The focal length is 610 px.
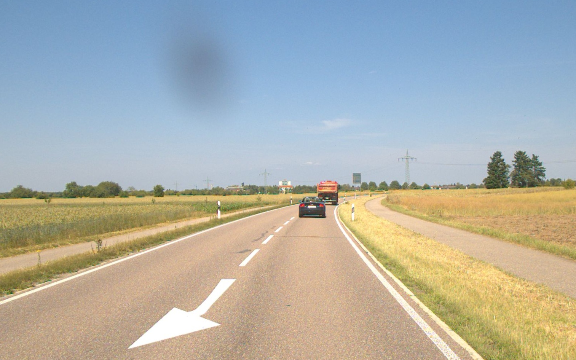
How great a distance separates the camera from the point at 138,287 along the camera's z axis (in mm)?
10023

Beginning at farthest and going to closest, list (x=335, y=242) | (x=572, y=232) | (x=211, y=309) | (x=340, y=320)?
1. (x=572, y=232)
2. (x=335, y=242)
3. (x=211, y=309)
4. (x=340, y=320)

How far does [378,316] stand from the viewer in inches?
304

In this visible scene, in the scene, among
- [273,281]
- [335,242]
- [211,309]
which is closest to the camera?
[211,309]

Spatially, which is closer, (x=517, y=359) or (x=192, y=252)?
(x=517, y=359)

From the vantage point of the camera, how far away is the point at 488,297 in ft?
29.1

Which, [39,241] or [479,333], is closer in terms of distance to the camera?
[479,333]

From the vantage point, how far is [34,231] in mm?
26506

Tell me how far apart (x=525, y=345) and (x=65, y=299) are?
20.4 ft

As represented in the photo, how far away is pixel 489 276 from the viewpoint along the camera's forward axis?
1245cm

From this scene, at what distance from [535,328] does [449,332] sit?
95 cm

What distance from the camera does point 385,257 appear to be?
14.8 meters

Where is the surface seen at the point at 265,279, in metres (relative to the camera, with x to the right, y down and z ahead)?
(-0.41, 1.70, 11.03)

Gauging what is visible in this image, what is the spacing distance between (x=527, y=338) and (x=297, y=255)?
30.0ft

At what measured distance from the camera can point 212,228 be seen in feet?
86.8

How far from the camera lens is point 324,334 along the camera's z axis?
665 cm

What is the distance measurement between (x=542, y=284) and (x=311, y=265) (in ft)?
15.2

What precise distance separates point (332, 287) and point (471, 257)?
24.9ft

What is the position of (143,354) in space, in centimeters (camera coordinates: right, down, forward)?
(-138, 159, 590)

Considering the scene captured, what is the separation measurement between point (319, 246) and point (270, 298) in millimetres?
8769

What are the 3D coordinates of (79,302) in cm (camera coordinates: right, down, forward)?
(-288, 162, 861)

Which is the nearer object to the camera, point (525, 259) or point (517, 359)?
point (517, 359)

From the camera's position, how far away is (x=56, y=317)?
7573 millimetres
